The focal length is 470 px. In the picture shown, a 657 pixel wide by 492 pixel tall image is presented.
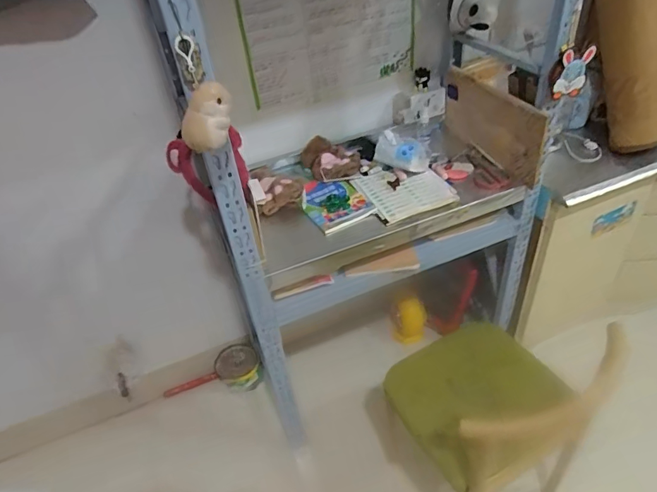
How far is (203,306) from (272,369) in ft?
1.403

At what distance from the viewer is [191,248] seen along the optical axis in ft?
4.712

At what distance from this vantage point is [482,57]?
1301mm

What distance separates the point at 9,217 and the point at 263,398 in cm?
96.0

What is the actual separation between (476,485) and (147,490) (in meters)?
1.022

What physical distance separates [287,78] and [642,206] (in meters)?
1.096

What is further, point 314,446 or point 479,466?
point 314,446

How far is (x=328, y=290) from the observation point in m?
1.149

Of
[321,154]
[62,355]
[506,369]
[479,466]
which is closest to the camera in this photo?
[479,466]

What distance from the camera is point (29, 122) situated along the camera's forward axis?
112.4cm

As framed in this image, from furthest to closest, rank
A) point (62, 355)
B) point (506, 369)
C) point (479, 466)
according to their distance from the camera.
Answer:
point (62, 355) → point (506, 369) → point (479, 466)

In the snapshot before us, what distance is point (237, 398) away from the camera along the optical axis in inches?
66.21

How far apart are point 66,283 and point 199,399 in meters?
0.602

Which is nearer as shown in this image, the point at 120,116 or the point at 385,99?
the point at 120,116

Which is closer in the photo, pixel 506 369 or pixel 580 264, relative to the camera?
pixel 506 369

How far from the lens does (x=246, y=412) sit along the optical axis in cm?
164.6

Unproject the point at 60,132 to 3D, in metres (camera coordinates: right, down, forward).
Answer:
(-0.650, -0.277, 1.159)

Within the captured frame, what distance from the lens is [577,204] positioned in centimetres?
119.9

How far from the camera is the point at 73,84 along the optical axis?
3.550 feet

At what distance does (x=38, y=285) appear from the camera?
1.395 metres

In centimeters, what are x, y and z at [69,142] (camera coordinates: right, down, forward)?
(-64.2, -25.6, 118.3)

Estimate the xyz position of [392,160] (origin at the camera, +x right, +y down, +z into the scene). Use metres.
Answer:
(0.165, -0.219, 1.198)

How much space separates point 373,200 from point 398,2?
53.2cm
